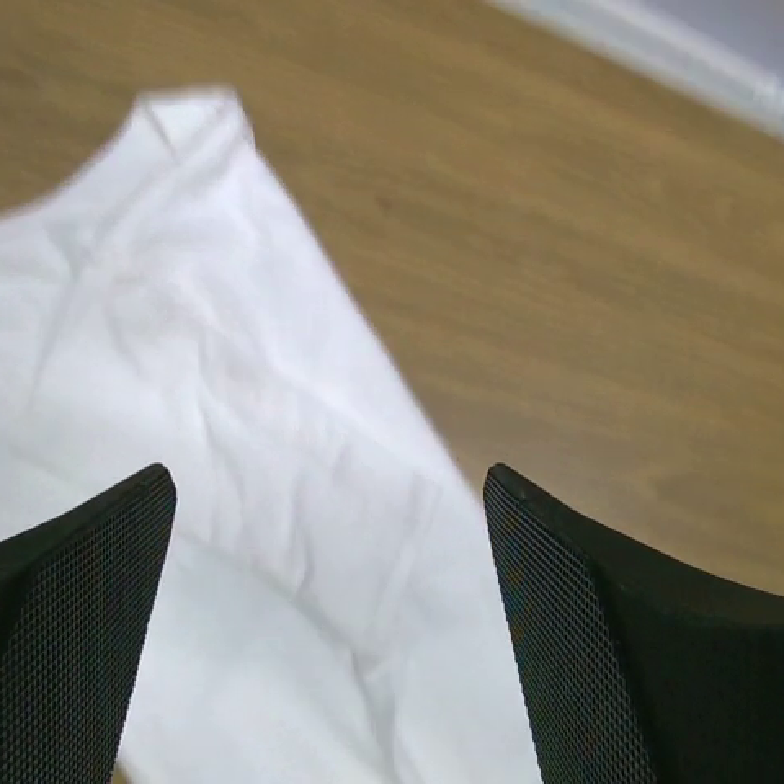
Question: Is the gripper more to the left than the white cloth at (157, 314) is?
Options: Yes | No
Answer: No

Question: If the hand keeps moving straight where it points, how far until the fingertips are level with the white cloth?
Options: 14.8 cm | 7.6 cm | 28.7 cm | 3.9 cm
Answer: 14.8 cm

